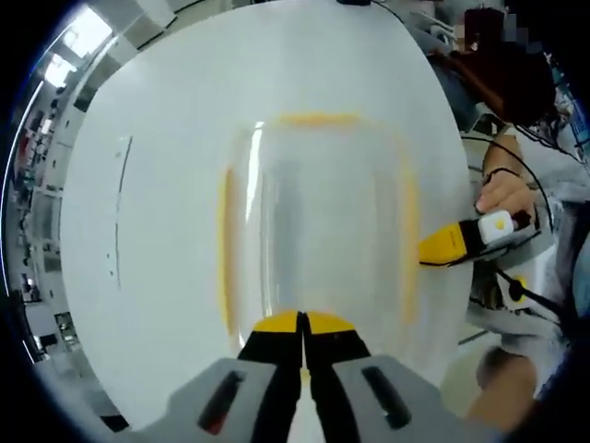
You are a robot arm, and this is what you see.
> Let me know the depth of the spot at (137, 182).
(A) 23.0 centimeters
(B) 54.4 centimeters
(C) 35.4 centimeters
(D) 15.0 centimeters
(A)
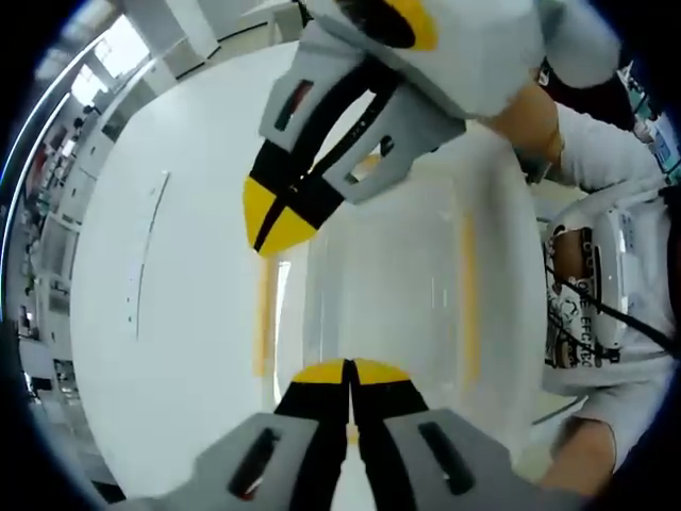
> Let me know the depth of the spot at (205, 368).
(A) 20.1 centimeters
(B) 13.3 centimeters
(A)
